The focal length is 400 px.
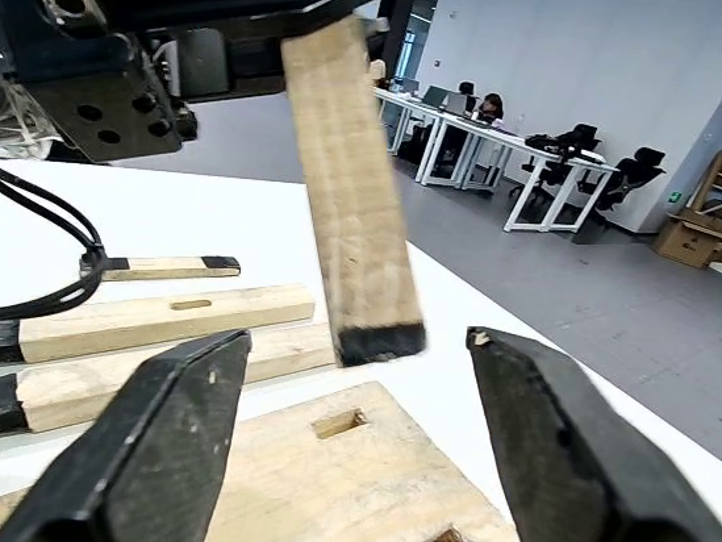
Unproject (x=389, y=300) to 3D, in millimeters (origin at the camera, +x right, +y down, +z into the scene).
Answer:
(8, 9, 115)

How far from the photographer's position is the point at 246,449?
20.7 centimetres

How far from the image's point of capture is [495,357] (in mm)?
86

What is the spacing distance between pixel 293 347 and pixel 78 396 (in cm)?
13.5

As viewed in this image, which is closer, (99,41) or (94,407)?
(99,41)

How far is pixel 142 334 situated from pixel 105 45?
0.22m

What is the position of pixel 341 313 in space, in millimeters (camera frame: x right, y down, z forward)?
(-6, 13, 115)

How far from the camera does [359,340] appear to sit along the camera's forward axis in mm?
113

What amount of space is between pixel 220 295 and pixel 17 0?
0.25m

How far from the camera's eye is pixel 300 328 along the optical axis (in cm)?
32.6

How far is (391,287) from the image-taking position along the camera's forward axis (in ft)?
0.38

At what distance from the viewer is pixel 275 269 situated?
45.2 centimetres

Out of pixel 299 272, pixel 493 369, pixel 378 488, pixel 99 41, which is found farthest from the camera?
pixel 299 272

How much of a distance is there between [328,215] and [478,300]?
1.372 feet

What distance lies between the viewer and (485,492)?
25.0 cm

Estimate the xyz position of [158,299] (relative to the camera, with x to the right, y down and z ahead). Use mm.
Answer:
(-160, 23, 315)

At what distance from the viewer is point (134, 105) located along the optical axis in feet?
0.41

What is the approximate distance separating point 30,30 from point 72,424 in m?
0.20

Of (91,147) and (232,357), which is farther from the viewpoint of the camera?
(91,147)

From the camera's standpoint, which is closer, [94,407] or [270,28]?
[270,28]

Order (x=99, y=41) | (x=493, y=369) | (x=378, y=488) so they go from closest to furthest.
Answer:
1. (x=493, y=369)
2. (x=99, y=41)
3. (x=378, y=488)

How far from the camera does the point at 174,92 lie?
0.474 ft
